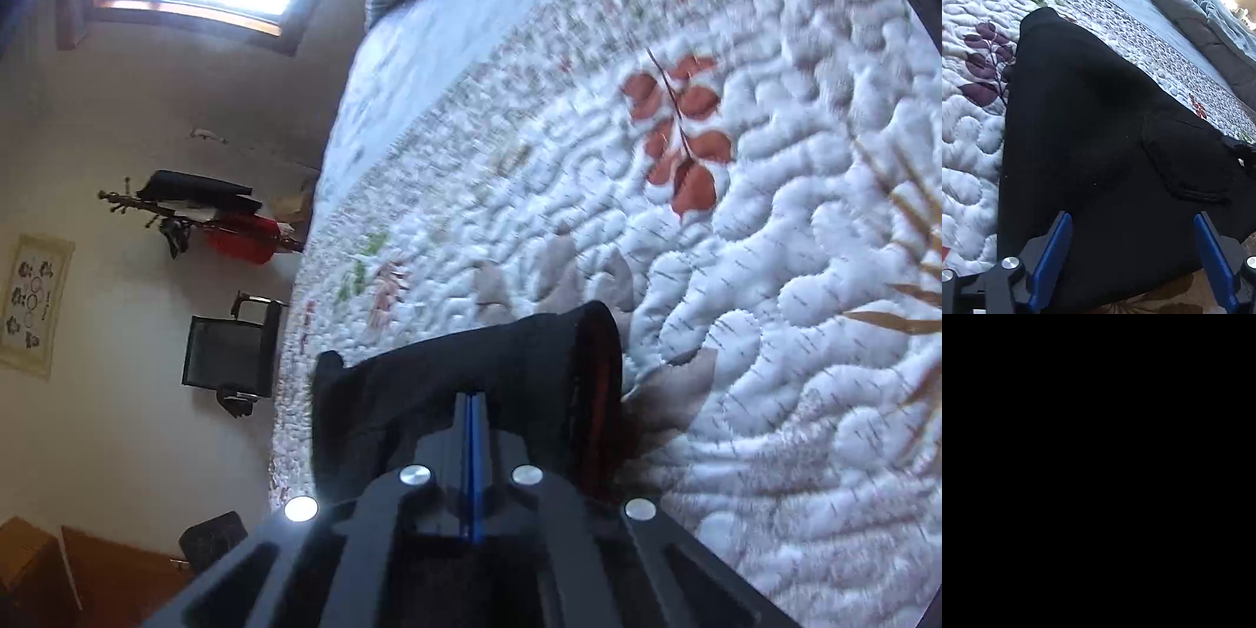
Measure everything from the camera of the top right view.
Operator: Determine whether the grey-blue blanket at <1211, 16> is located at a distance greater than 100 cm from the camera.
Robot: no
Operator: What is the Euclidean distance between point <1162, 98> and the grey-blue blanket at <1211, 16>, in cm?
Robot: approximately 76.3 cm
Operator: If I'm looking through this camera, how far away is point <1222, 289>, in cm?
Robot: approximately 6.7 cm
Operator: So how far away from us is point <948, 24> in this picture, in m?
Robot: approximately 0.145 m
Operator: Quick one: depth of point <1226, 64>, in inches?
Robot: approximately 29.9 in
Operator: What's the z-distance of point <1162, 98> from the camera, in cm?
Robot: approximately 23.1 cm
